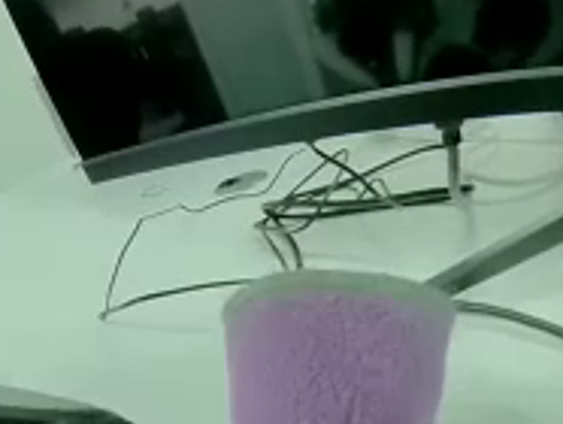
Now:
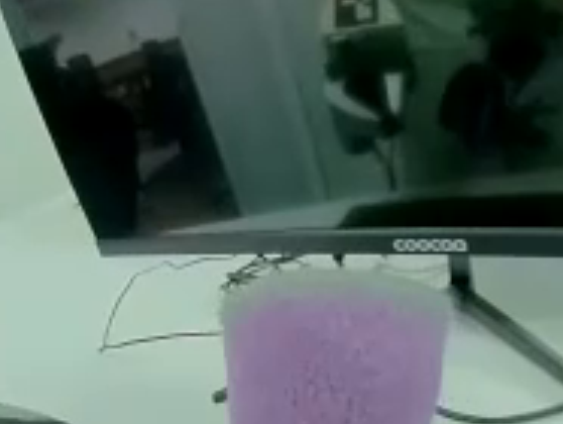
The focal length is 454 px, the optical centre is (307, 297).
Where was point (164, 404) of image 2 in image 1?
[193, 384]
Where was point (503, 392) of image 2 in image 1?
out of view
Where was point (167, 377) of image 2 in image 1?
[194, 346]
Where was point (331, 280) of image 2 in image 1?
moved
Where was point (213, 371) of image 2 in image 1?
hidden
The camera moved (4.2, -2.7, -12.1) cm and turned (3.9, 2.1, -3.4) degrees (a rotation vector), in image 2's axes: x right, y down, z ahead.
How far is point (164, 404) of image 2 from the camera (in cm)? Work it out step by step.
In image 1: (193, 384)
Lens distortion: small
With the camera's turn undone = (193, 384) rotated by (-3.9, -2.1, 3.4) degrees = (167, 410)
Shift in y = 410 - 404 = 6 px, too small to triangulate
Estimated depth: about 36.7 cm
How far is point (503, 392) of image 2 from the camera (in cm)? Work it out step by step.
In image 1: out of view, so can't triangulate
Estimated depth: about 29.2 cm
